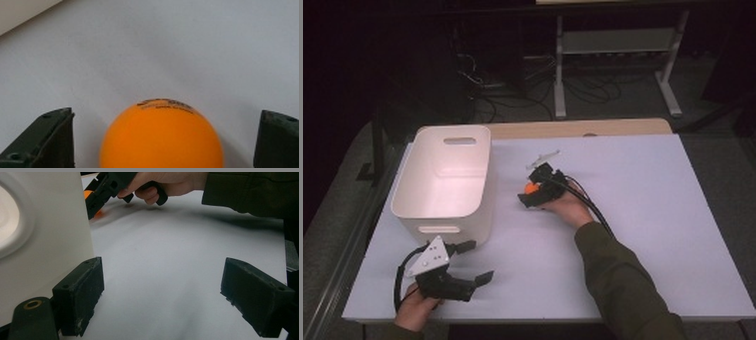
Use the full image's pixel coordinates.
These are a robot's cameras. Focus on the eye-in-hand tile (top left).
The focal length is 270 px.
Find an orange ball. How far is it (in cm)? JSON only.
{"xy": [162, 162], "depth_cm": 7.6}
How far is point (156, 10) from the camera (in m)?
0.15
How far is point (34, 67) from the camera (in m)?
0.13
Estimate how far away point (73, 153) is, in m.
0.10
